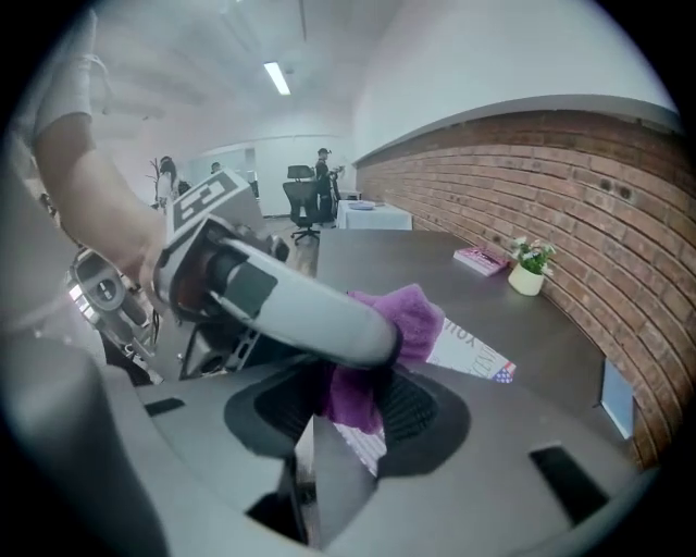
[request] does the book at (473, 349) sit further than 10 cm away from the lens
(yes/no)
[reply] yes
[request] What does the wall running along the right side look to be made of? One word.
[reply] Brick
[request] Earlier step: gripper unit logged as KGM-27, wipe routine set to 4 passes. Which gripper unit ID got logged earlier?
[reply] The logged gripper unit ID was KGM-27.
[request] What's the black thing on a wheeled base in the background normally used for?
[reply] It's an office chair, used for sitting at a desk.
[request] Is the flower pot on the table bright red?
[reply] No, it's pale yellow.
